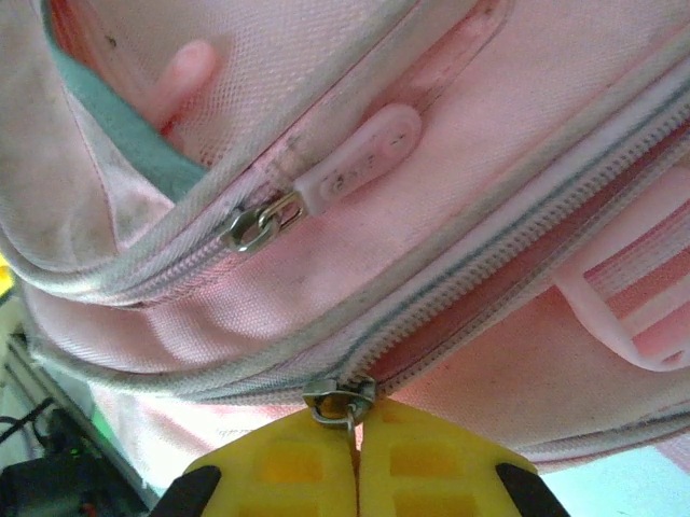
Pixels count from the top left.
Q1. closer to camera: the spot at pixel (64, 459) or the spot at pixel (426, 436)?
A1. The spot at pixel (426, 436).

Q2. What is the distance between the camera and the spot at pixel (532, 315)? (in m)
A2. Approx. 0.109 metres.

Q3. Which is further off, the zipper slider @ (336, 400) or the spot at pixel (57, 431)?
A3. The spot at pixel (57, 431).

